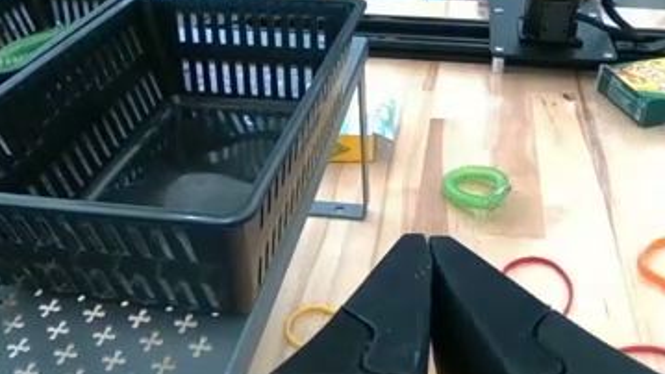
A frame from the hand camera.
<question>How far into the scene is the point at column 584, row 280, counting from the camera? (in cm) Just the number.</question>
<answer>37.6</answer>
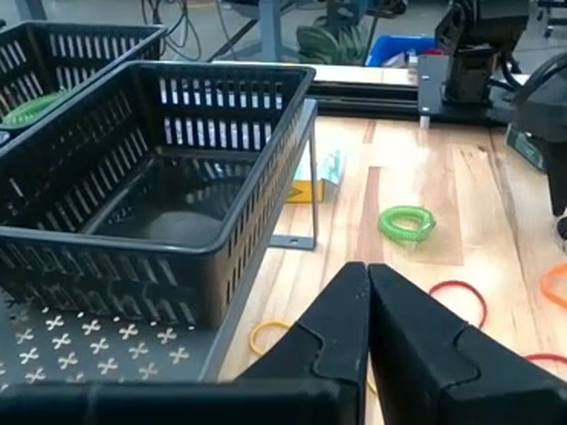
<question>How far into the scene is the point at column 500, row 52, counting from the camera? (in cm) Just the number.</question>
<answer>56.1</answer>
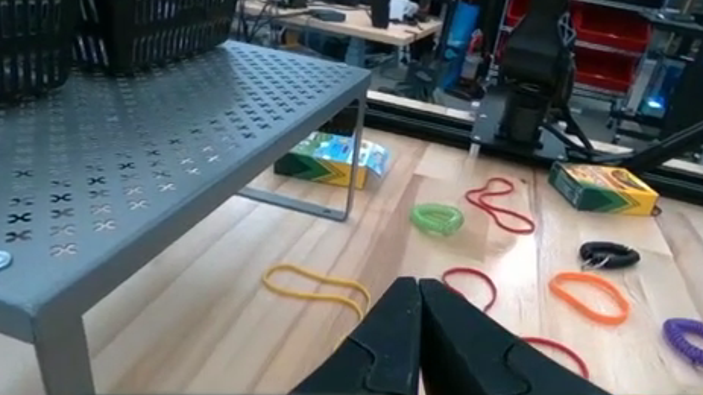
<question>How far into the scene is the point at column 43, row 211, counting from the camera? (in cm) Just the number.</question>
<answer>16.0</answer>
